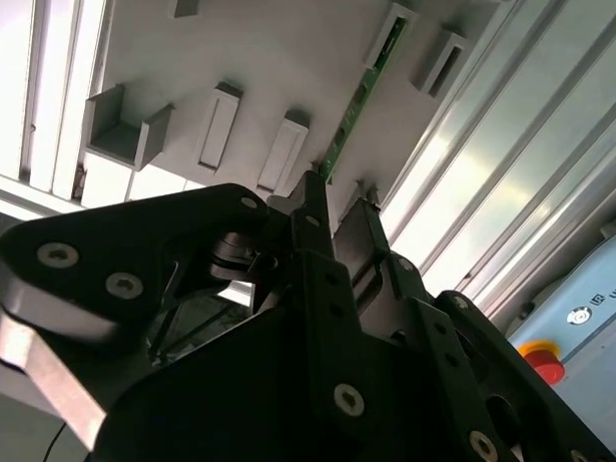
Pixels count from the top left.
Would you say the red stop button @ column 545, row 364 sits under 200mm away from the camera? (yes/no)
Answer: No.
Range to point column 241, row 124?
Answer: I'd estimate 265mm.
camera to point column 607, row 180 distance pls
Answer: The depth is 283mm.
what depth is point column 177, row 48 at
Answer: Its depth is about 243mm.
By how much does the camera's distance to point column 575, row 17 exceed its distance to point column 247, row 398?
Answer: 163mm behind.
